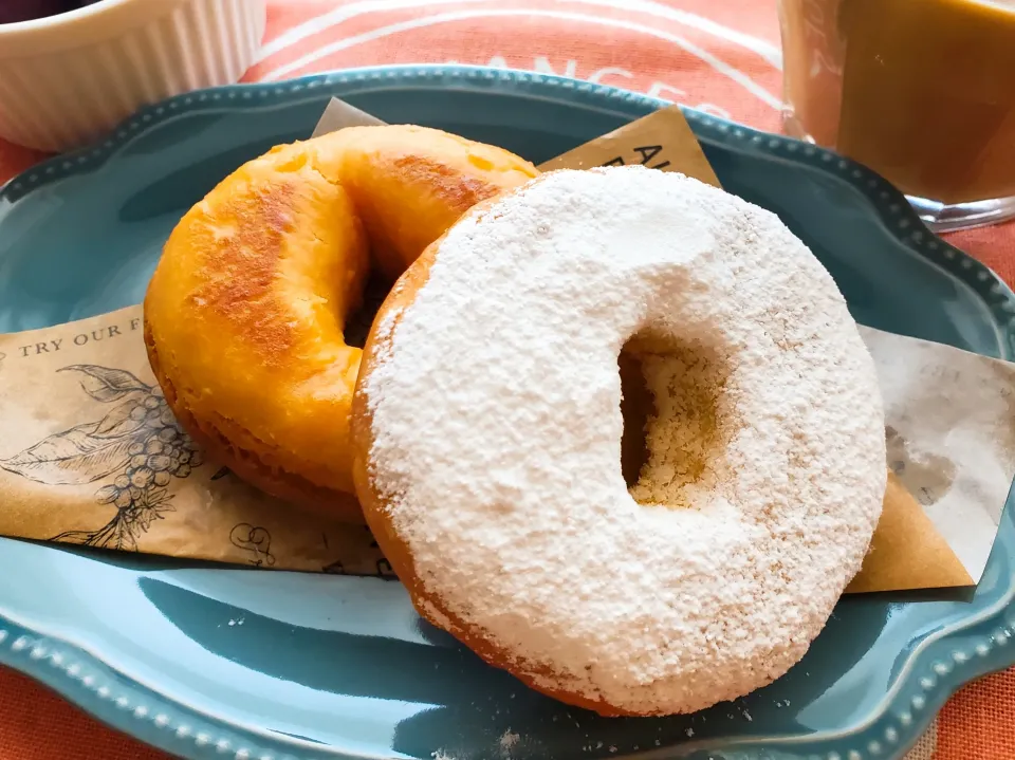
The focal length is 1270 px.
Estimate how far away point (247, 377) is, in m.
0.206
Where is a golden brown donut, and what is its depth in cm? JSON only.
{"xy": [299, 294], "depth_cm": 21.3}
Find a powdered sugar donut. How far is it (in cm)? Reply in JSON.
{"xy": [552, 442], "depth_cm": 18.6}
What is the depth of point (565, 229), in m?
0.198
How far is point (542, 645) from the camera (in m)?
0.183
